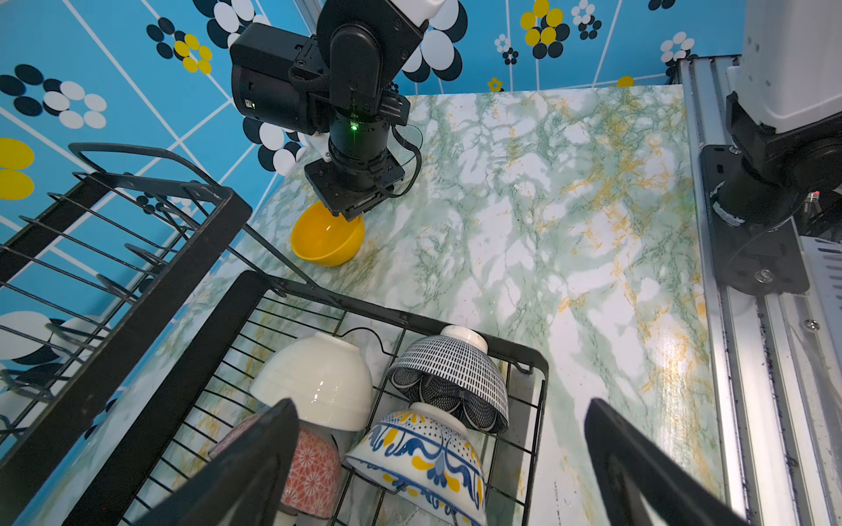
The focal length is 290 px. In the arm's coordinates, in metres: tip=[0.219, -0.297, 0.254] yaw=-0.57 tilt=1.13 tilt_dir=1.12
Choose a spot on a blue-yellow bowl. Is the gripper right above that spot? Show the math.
Blue-yellow bowl: at (428, 454)
Where the gripper would land: (498, 462)
Gap right in the image ≈ -0.037 m
Gap up in the image ≈ -0.001 m
Image right, in the arm's axes = (cos(yaw), sin(yaw)) = (cos(-0.57), sin(-0.57)) = (0.842, -0.540)
Image up, in the arm's axes = (-sin(yaw), cos(yaw)) = (0.540, 0.842)
Move = gap right × image right + gap up × image up = -0.037 × (0.842, -0.540) + (-0.001) × (0.540, 0.842) = (-0.032, 0.019) m
Target = tip + move = (0.219, -0.297) + (-0.032, 0.019) = (0.187, -0.278) m
Distance to move = √((-0.032)² + 0.019²) = 0.037 m
Lined up (within 0.02 m)? 0.037 ≥ 0.02, so no
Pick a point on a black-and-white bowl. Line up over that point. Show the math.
Black-and-white bowl: at (450, 373)
Where the gripper would land: (498, 462)
Gap right in the image ≈ -0.019 m
Gap up in the image ≈ 0.046 m
Image right, in the arm's axes = (cos(yaw), sin(yaw)) = (cos(-0.57), sin(-0.57)) = (0.842, -0.540)
Image up, in the arm's axes = (-sin(yaw), cos(yaw)) = (0.540, 0.842)
Move = gap right × image right + gap up × image up = -0.019 × (0.842, -0.540) + 0.046 × (0.540, 0.842) = (0.009, 0.049) m
Target = tip + move = (0.219, -0.297) + (0.009, 0.049) = (0.228, -0.248) m
Distance to move = √(0.009² + 0.049²) = 0.050 m
Lined up to begin with (within 0.02 m)? 0.050 ≥ 0.02, so no
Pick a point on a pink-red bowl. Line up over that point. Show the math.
Pink-red bowl: at (314, 474)
Where the gripper would land: (498, 462)
Gap right in the image ≈ -0.140 m
Gap up in the image ≈ -0.010 m
Image right, in the arm's axes = (cos(yaw), sin(yaw)) = (cos(-0.57), sin(-0.57)) = (0.842, -0.540)
Image up, in the arm's axes = (-sin(yaw), cos(yaw)) = (0.540, 0.842)
Move = gap right × image right + gap up × image up = -0.140 × (0.842, -0.540) + (-0.010) × (0.540, 0.842) = (-0.123, 0.067) m
Target = tip + move = (0.219, -0.297) + (-0.123, 0.067) = (0.096, -0.230) m
Distance to move = √((-0.123)² + 0.067²) = 0.140 m
Lined up to begin with (within 0.02 m)? 0.140 ≥ 0.02, so no
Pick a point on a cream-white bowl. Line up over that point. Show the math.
Cream-white bowl: at (319, 382)
Where the gripper would land: (498, 462)
Gap right in the image ≈ -0.136 m
Gap up in the image ≈ 0.049 m
Image right, in the arm's axes = (cos(yaw), sin(yaw)) = (cos(-0.57), sin(-0.57)) = (0.842, -0.540)
Image up, in the arm's axes = (-sin(yaw), cos(yaw)) = (0.540, 0.842)
Move = gap right × image right + gap up × image up = -0.136 × (0.842, -0.540) + 0.049 × (0.540, 0.842) = (-0.088, 0.115) m
Target = tip + move = (0.219, -0.297) + (-0.088, 0.115) = (0.131, -0.182) m
Distance to move = √((-0.088)² + 0.115²) = 0.145 m
Lined up to begin with (within 0.02 m)? 0.145 ≥ 0.02, so no
